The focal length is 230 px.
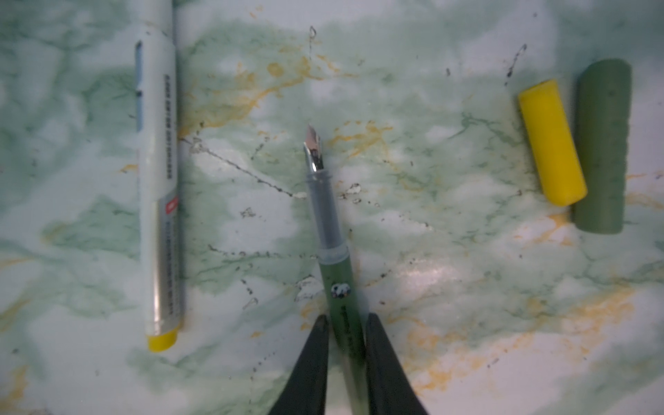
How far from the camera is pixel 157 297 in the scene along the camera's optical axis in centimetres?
8.1

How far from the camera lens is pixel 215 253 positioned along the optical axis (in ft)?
0.293

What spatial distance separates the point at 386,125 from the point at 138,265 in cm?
10.6

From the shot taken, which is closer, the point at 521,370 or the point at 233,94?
the point at 233,94

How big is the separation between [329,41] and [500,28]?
0.062 m

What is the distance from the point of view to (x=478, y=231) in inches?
3.75

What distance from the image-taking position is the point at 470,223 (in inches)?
3.72

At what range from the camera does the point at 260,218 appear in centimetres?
8.8

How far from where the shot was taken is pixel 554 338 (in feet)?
0.348

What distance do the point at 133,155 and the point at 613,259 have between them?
0.198 m

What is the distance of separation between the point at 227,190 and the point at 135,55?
5.0cm

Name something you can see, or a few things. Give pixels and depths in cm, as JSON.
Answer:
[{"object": "dark green pen", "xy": [329, 219], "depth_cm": 8.5}]

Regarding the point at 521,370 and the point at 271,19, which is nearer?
the point at 271,19

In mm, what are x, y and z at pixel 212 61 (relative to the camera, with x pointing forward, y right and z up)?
(79, -46, 42)

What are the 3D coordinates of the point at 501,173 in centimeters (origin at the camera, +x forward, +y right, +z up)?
(9.2, 6.1, 0.7)

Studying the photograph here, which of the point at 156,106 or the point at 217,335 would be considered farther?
the point at 217,335

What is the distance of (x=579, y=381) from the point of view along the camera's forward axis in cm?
11.1

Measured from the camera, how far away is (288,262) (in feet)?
0.302
